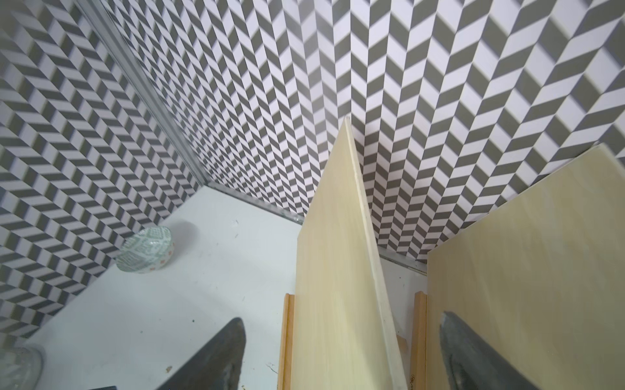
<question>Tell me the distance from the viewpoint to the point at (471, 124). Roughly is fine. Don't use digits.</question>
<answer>Twenty-seven centimetres.</answer>
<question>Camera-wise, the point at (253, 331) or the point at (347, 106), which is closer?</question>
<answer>The point at (347, 106).</answer>
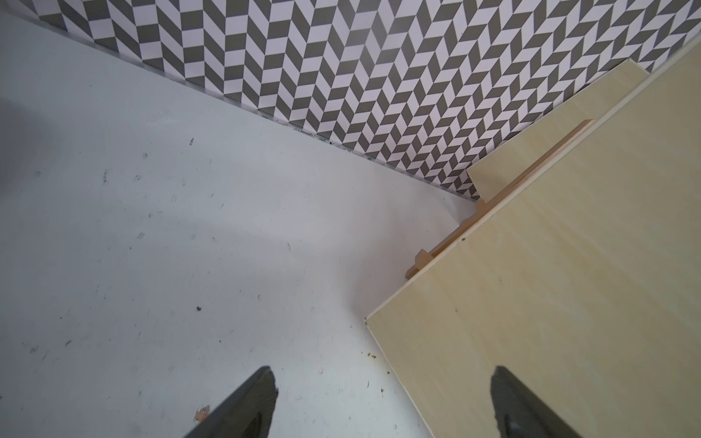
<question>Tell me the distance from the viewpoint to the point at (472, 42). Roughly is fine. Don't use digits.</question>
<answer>Thirty-seven centimetres.</answer>
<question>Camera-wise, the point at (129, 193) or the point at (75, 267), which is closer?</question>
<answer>The point at (75, 267).</answer>
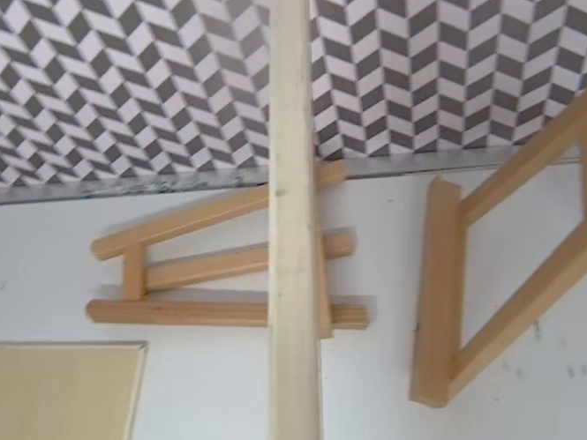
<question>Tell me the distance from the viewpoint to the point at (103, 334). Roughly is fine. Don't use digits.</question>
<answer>Fifty-eight centimetres.</answer>
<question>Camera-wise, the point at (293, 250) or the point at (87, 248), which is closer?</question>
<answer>The point at (293, 250).</answer>
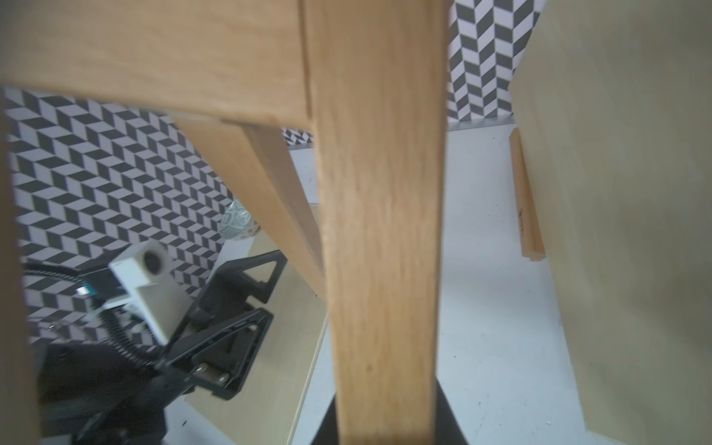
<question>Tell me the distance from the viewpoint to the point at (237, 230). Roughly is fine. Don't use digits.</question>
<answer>Sixty-five centimetres.</answer>
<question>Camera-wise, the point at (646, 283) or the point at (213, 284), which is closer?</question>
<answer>The point at (646, 283).</answer>
